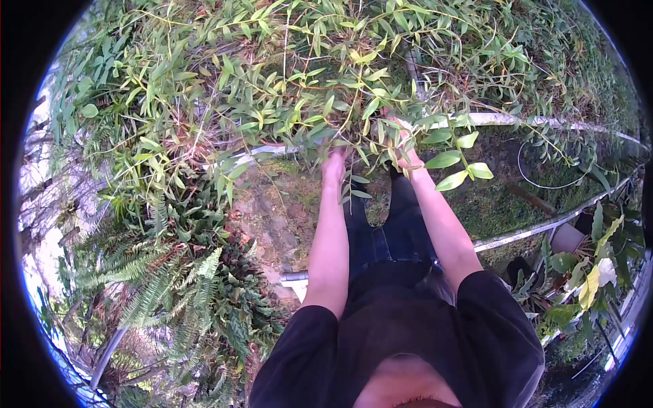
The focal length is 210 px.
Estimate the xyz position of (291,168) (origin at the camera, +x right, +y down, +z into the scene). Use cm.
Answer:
(-29.5, -25.3, 126.3)

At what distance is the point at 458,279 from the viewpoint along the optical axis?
1.155 ft

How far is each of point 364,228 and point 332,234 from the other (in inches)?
8.40

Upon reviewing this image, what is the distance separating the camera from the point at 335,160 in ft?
1.644

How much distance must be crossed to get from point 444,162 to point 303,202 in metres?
1.142

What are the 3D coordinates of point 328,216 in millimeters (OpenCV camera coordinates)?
(-23, 17, 470)

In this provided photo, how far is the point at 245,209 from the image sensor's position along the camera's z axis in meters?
1.359

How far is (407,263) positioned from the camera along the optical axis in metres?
0.498

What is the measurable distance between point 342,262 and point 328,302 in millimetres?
92

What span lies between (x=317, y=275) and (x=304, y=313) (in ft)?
0.291

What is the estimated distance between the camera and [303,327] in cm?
27.8

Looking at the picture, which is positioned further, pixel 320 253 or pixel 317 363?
pixel 320 253

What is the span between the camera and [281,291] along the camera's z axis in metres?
1.663

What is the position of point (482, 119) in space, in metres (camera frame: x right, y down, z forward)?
(0.502, -0.312, 0.556)

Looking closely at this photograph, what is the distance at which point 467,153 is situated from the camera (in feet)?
3.771

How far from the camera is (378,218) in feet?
4.582

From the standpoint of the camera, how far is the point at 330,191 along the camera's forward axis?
0.493m

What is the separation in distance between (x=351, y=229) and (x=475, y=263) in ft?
1.241

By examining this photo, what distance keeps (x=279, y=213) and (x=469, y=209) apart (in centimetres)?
143.6
